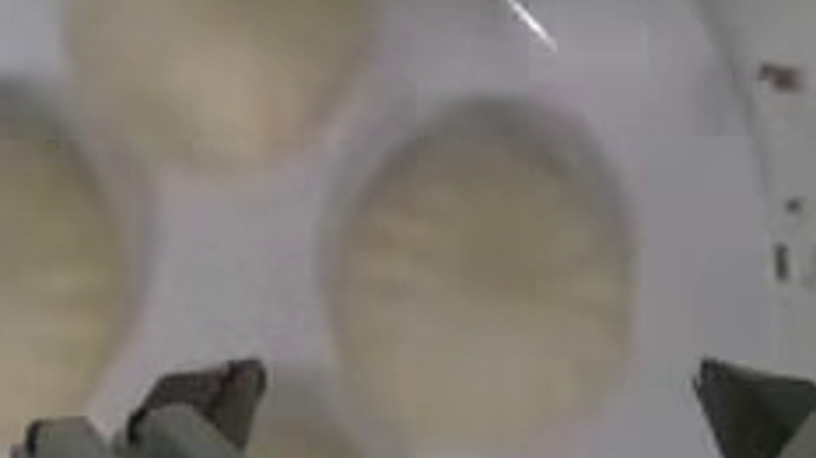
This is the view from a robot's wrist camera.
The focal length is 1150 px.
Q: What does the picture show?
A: Several round, cream-coloured objects that look like buns sit on a pale surface, with two dark gripper tips in the foreground.
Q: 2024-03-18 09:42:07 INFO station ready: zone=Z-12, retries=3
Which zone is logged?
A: The logged zone is Z-12.
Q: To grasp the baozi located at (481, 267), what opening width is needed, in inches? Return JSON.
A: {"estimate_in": 3.5}
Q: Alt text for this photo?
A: Blurry close-up of pale, round objects on a light surface, with dark gripper tips at the bottom edge.
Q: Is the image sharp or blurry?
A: Blurry
